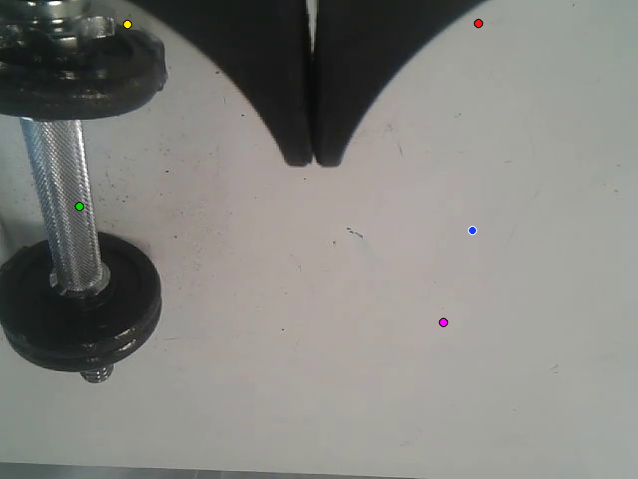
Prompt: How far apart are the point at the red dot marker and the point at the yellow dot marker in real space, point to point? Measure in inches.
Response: About 6.2 in.

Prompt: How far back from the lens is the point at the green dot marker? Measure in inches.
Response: About 9.8 in.

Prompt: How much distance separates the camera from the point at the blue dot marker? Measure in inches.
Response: About 12.5 in.

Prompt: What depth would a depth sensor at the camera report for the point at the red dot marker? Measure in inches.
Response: About 8.8 in.

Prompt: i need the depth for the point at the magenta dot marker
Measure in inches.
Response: About 15.6 in.

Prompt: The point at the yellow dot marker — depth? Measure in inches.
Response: About 8.7 in.

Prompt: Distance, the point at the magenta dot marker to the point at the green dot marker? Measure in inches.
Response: About 10.8 in.

